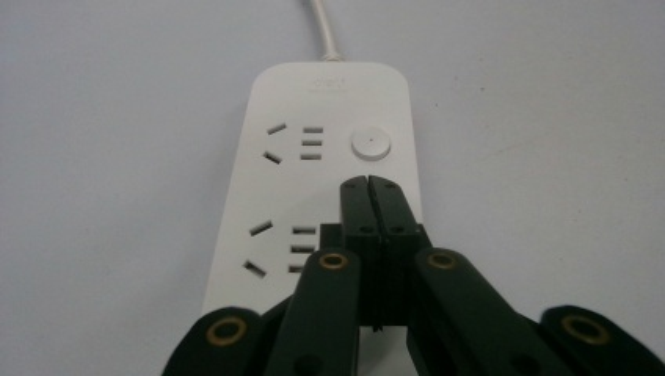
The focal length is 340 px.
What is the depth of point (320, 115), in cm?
13.8
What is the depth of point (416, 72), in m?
0.191
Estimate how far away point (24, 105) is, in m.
0.190
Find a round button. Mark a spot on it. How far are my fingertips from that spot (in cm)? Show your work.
Where the fingertips would meet: at (361, 210), depth: about 11.4 cm
Round button: at (370, 140), depth: about 12.8 cm
Ahead = object depth - fingertip depth = 12.8 - 11.4 = 1.4 cm
Right of the fingertips: about 0.5 cm
Down from the fingertips: about -2.6 cm
Total distance = sqrt(ahead^2 + right^2 + down^2) = sqrt(1.4^2 + 0.5^2 + (-2.6)^2) = 3.0 cm
